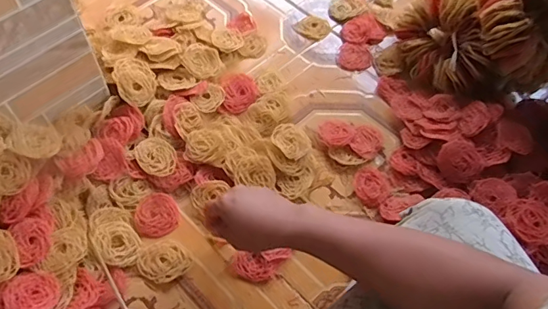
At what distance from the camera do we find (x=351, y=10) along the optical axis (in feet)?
2.95

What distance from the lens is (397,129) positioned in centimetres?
75.7

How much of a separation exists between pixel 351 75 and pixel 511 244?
41.6 centimetres

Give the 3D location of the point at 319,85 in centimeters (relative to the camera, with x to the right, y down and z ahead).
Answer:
(7.7, -11.8, 81.9)

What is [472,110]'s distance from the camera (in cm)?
72.7

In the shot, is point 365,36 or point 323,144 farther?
point 365,36

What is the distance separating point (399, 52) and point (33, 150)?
58.8 centimetres

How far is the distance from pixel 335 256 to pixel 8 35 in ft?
1.46

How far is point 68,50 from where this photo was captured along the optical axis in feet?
2.07

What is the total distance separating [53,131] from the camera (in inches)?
24.84

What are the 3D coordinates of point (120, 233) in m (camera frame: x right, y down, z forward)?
(-0.205, 0.105, 0.642)

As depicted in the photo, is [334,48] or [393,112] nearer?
[393,112]

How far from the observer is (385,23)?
2.887 ft

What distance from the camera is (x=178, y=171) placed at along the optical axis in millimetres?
701

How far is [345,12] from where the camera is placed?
35.50 inches

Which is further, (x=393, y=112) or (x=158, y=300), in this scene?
(x=393, y=112)

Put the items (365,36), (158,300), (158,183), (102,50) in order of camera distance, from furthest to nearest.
(365,36) → (102,50) → (158,183) → (158,300)

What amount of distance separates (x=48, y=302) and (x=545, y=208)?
0.62 meters

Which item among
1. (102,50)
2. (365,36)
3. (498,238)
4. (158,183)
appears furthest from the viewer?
(365,36)

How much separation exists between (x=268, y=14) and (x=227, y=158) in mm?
347

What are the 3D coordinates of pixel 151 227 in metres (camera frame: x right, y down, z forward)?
(-0.169, 0.100, 0.661)

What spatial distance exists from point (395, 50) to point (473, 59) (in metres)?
0.14

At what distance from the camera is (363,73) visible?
2.710ft
